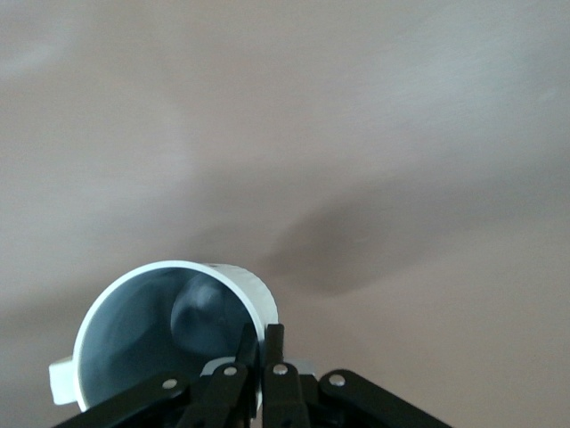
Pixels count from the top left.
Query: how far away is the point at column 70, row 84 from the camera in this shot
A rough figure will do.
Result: 32 cm.
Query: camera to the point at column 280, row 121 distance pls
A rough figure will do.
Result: 30 cm.
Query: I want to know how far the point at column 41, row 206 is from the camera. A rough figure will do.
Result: 35 cm.
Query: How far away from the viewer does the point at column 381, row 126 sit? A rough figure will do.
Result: 29 cm.
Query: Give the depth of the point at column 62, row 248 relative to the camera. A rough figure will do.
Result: 36 cm.
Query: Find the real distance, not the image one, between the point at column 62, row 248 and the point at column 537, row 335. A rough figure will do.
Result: 47 cm.
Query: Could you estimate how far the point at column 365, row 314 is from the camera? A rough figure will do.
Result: 33 cm.
